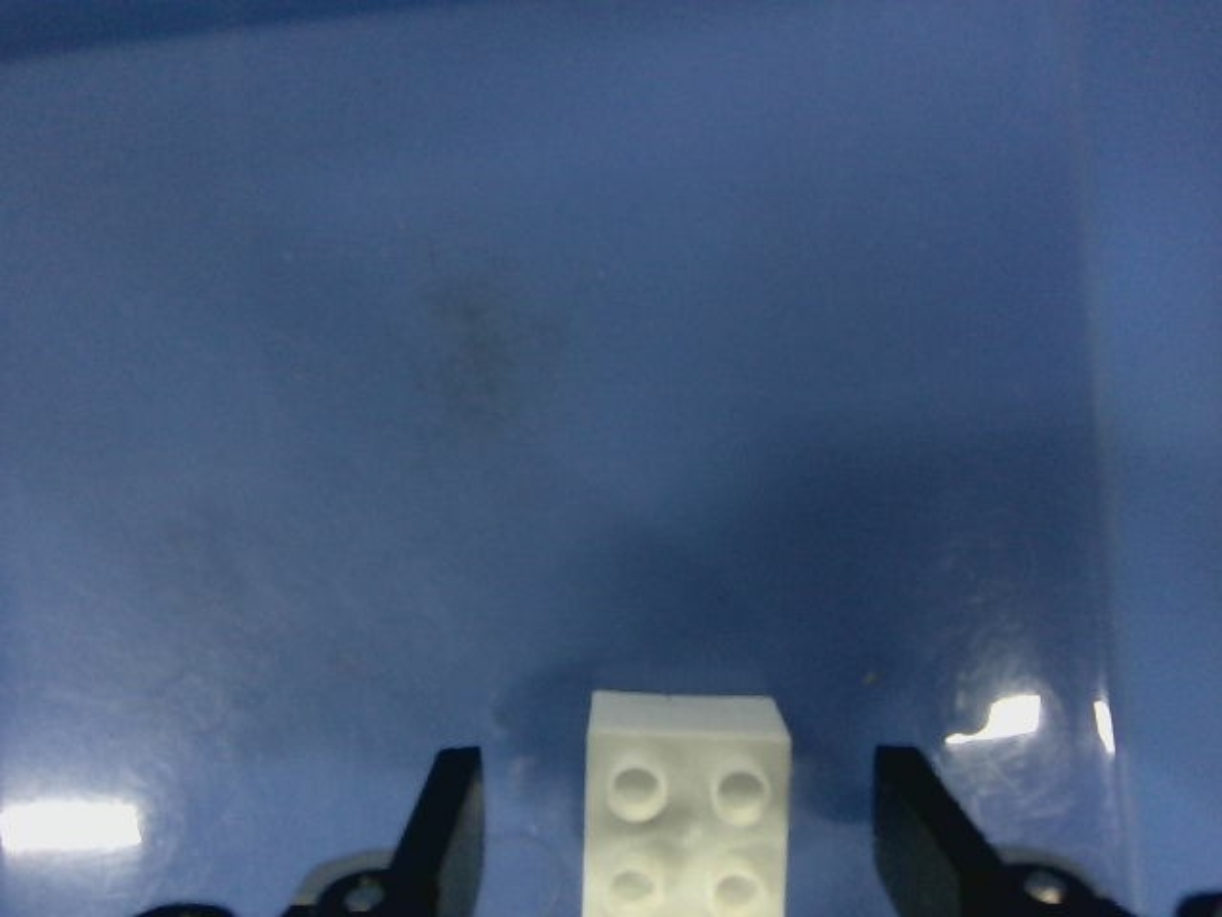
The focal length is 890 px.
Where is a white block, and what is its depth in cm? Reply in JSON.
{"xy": [684, 772], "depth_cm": 14.0}
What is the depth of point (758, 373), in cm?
15.7
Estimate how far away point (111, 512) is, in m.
0.162
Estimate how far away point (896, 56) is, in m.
0.153
